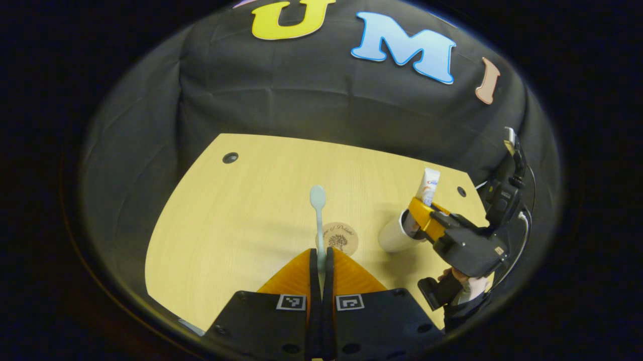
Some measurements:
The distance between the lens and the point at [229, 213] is 397 millimeters.
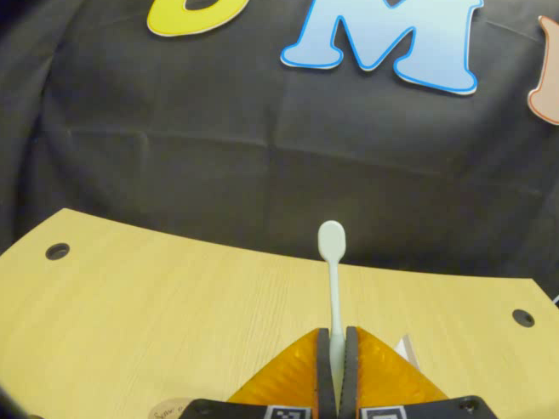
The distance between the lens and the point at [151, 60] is 508 millimeters.
